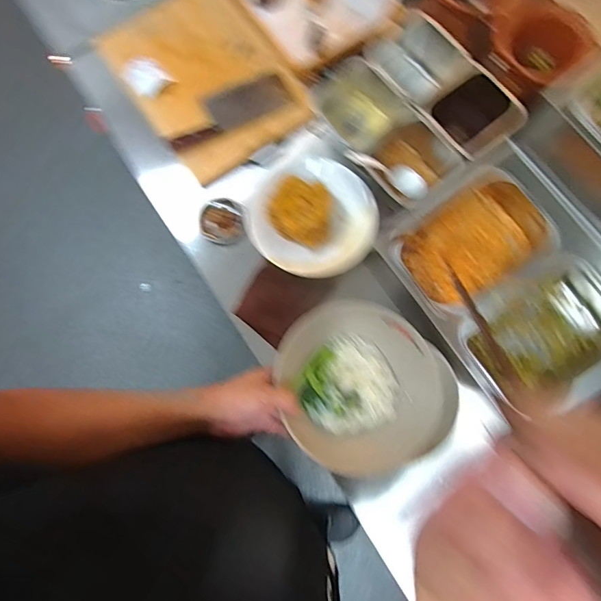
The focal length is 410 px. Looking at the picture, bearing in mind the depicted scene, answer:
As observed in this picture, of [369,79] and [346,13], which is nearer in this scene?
[369,79]

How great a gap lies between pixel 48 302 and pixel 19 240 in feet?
1.16

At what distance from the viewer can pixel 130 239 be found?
5.936 ft

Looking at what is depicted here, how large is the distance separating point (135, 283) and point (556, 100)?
155.8 cm

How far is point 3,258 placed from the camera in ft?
5.80

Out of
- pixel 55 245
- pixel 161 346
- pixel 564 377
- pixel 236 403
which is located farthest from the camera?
pixel 55 245

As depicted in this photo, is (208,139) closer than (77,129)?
Yes

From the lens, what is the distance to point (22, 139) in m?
1.92

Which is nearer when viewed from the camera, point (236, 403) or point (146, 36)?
point (236, 403)

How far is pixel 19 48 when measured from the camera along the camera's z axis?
187.7cm

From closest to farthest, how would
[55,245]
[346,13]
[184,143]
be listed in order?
1. [184,143]
2. [346,13]
3. [55,245]

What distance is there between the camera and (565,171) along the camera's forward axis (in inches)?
30.71

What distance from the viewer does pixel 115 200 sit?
188.7 centimetres

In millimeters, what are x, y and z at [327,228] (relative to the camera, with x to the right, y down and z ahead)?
(51, -137, 781)

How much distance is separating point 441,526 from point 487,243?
26.18 inches

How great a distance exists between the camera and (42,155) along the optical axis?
1939 mm

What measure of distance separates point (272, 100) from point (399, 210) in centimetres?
39.9

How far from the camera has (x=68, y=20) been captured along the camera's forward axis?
1.05 metres

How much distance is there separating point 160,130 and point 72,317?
110.9 cm

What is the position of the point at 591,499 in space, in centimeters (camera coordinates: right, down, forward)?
(10.1, 6.9, 14.7)

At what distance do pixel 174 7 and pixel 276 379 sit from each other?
0.87 meters

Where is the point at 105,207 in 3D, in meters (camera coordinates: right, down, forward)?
(-0.898, -0.431, 1.878)

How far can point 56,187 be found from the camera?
6.207 feet
